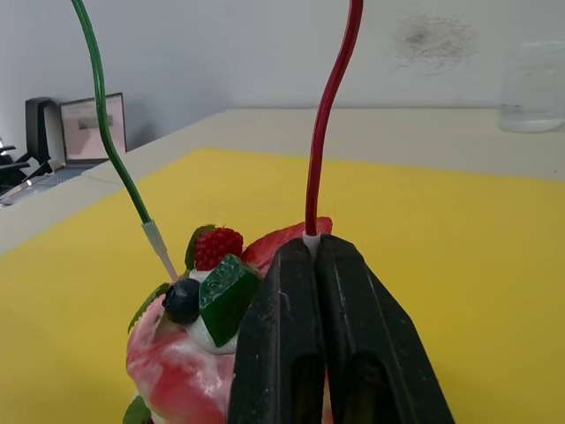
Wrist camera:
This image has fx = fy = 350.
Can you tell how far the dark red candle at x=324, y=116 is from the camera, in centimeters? approximately 8.7 cm
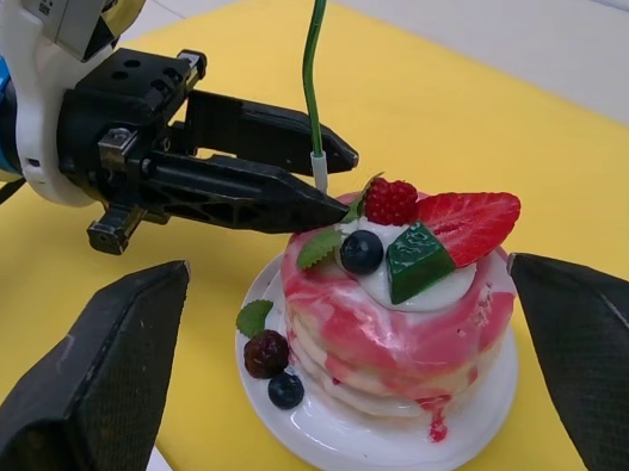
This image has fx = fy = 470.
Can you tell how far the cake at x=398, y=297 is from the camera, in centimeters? approximately 15.6 cm
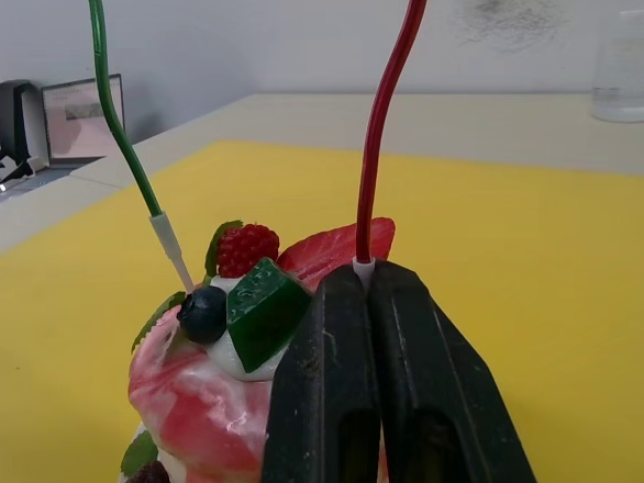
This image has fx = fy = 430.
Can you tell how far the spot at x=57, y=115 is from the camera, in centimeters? approximately 112.7 cm
